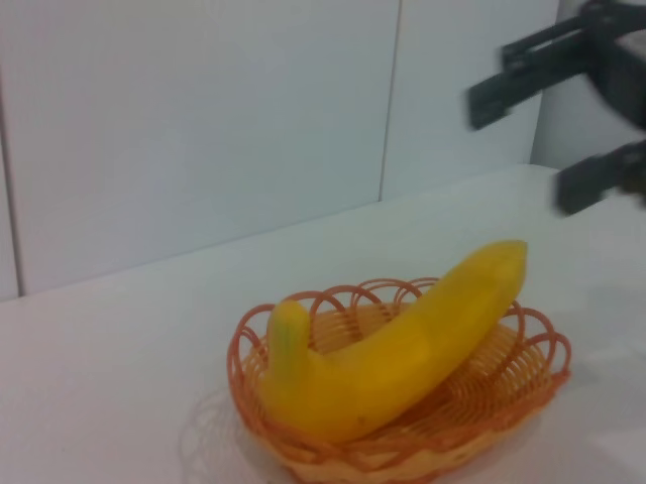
Prompt: Quick one: depth of the point at (571, 323) (millimetres)?
Response: roughly 427 mm

Prompt: Tell me the depth offset from the point at (22, 416) to the point at (112, 144). Give it in millimetres.
Response: roughly 119 mm

Prompt: Let me know the depth of the point at (604, 440). Give it in millimetres.
Response: roughly 310 mm

Prompt: Tell me the distance from the viewpoint to the point at (414, 454). Give it in millimetres.
Response: roughly 233 mm

Prompt: Looking at this photo, would you say the point at (544, 148) is nearer to the camera than the point at (502, 213)? Yes or no?
Response: no

